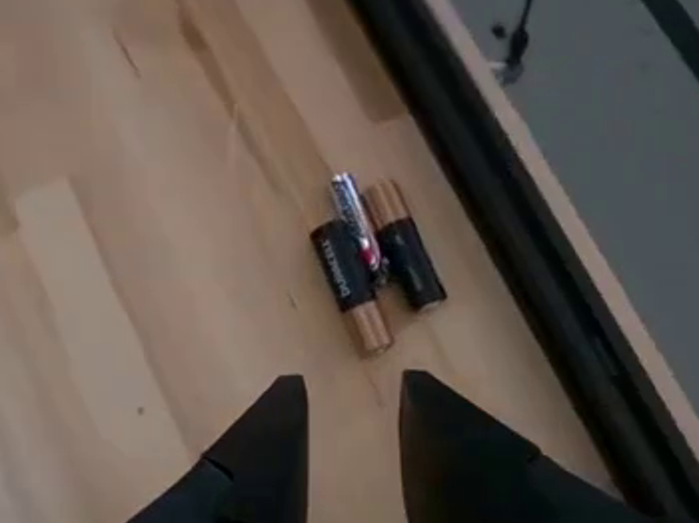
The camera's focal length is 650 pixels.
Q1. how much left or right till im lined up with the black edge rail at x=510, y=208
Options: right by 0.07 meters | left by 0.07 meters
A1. right by 0.07 meters

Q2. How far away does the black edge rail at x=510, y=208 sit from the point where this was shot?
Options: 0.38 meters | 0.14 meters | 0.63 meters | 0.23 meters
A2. 0.23 meters

